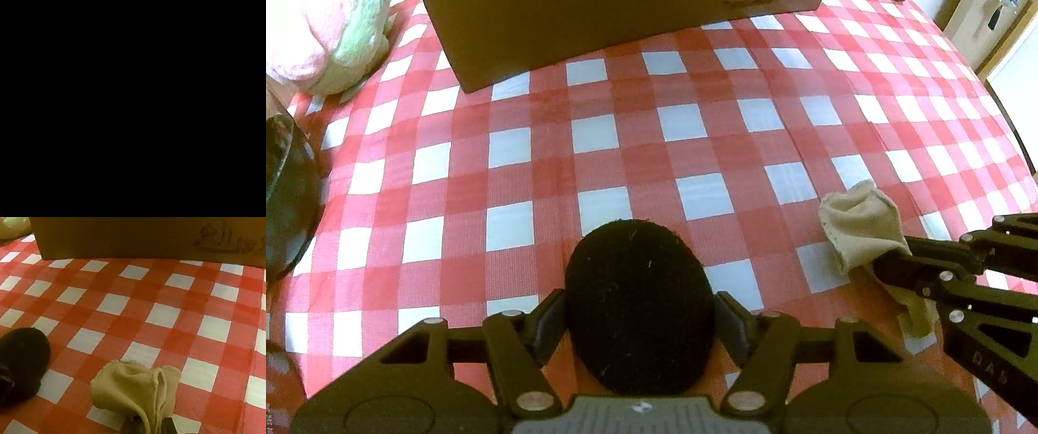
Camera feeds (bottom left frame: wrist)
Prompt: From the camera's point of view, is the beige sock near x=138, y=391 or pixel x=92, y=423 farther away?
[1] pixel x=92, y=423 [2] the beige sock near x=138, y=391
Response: 1

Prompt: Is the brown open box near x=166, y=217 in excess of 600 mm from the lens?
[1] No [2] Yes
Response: 1

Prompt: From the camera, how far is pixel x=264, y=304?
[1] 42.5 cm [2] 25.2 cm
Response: 2

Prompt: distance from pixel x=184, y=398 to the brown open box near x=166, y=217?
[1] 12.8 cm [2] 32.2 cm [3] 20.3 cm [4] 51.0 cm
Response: 3

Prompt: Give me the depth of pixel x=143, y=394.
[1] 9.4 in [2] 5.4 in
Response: 2

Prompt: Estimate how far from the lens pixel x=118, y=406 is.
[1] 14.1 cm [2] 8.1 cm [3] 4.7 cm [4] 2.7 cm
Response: 1

